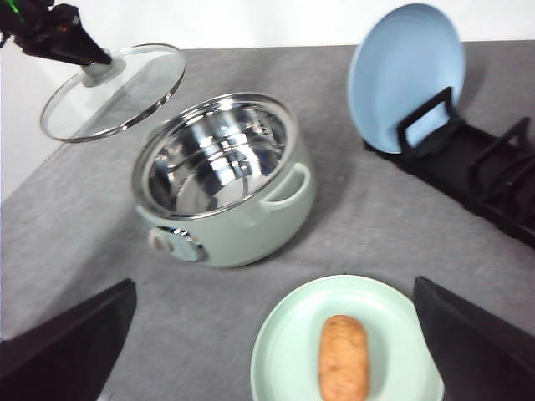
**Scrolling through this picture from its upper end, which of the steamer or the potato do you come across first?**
the steamer

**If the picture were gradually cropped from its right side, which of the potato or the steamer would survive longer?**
the steamer

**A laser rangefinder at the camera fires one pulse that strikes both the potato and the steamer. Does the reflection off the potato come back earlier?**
yes

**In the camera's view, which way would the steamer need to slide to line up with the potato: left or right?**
right

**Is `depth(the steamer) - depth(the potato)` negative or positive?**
positive

